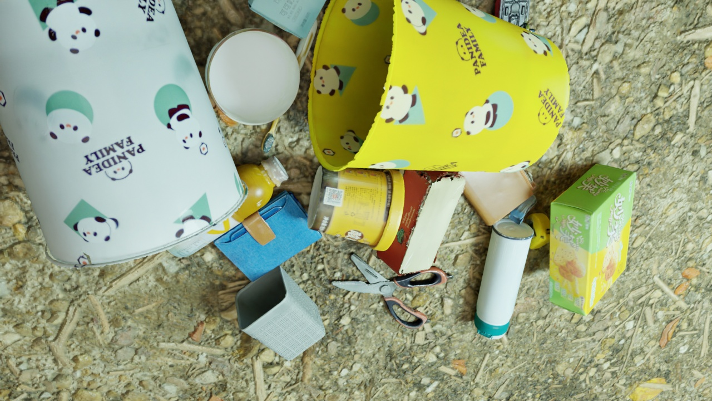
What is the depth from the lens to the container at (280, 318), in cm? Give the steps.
Edge pixels: (247, 284), (306, 349)
Physical size across the line of sight ≈ 13.7 cm
Size in pixels = √((306 - 247)² + (349 - 284)²) = 88 px
Focal length ≈ 510 px
Depth = focal length · physical size / size in pixels = 510 · 13.7 / 88 = 79.4 cm
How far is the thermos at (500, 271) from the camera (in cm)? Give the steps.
Edge pixels: (514, 221), (485, 336)
Physical size across the line of sight ≈ 20.9 cm
Size in pixels = √((514 - 485)² + (336 - 221)²) = 119 px
Depth = focal length · physical size / size in pixels = 510 · 20.9 / 119 = 89.6 cm
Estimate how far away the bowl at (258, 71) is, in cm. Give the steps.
Edge pixels: (252, 28), (252, 125)
Physical size across the line of sight ≈ 11.8 cm
Size in pixels = 125 - 28 = 97 px
Depth = focal length · physical size / size in pixels = 510 · 11.8 / 97 = 62.0 cm
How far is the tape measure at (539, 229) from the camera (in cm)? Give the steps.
Edge pixels: (537, 212), (537, 249)
Physical size across the line of sight ≈ 6.2 cm
Size in pixels = 249 - 212 = 37 px
Depth = focal length · physical size / size in pixels = 510 · 6.2 / 37 = 85.5 cm
